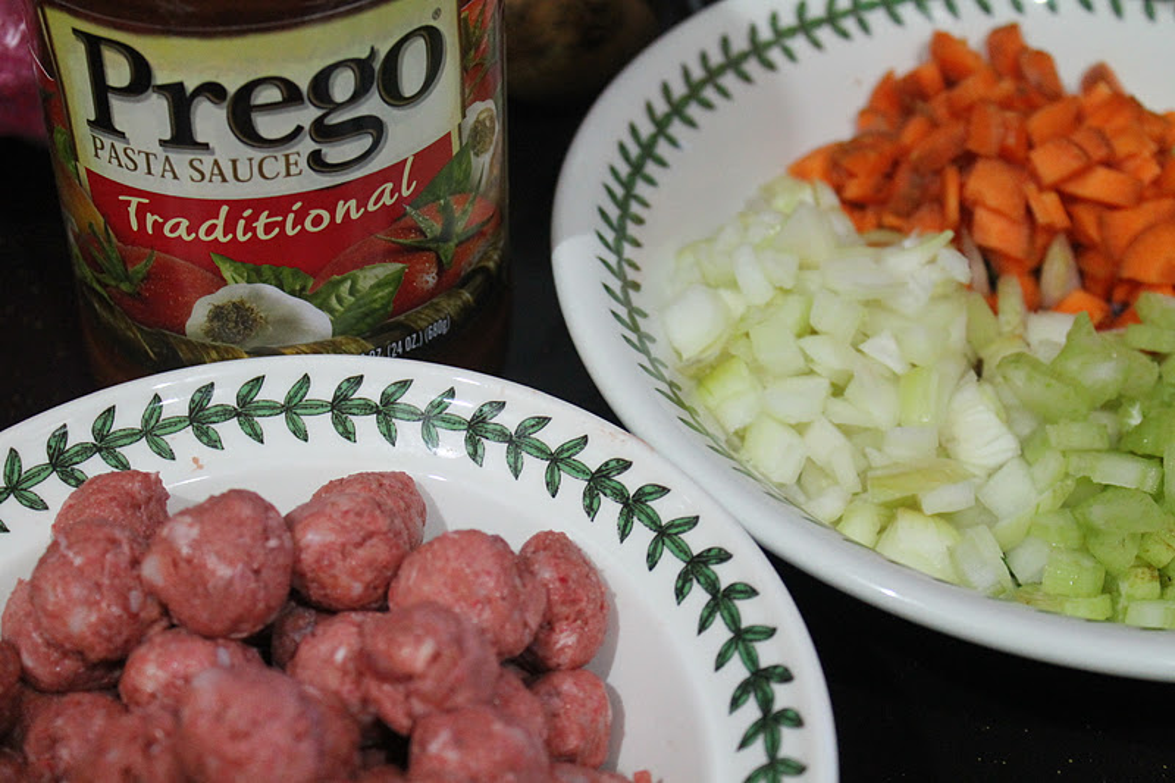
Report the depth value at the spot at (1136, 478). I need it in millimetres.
368
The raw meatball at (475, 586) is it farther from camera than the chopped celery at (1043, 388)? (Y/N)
N
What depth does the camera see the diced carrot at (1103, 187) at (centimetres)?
42.2
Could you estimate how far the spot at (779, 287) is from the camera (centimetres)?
40.3
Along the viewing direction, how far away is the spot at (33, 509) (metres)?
0.329
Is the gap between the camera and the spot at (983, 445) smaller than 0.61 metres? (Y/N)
Y
